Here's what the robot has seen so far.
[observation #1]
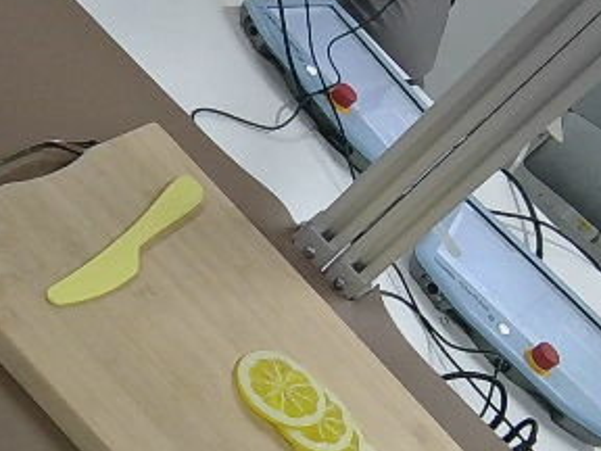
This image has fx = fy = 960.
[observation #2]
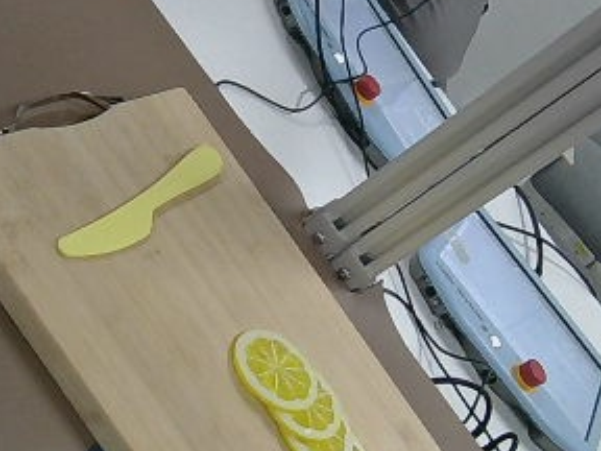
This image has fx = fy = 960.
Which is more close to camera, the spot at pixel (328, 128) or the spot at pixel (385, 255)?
the spot at pixel (385, 255)
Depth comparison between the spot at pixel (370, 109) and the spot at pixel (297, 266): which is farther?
the spot at pixel (370, 109)
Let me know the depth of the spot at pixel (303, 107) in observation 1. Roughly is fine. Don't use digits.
one thousand one hundred twenty millimetres
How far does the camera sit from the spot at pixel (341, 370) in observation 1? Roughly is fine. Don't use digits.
six hundred thirty-four millimetres
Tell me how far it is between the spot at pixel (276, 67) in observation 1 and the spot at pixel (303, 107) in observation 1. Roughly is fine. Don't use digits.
sixty-two millimetres
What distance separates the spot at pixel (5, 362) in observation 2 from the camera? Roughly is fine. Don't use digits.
four hundred sixty-nine millimetres
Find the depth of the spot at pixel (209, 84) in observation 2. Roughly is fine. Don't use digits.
seven hundred forty millimetres
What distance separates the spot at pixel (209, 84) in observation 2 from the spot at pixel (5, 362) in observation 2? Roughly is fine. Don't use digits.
three hundred thirty-one millimetres
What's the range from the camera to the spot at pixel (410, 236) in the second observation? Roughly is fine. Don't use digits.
six hundred eighty-two millimetres
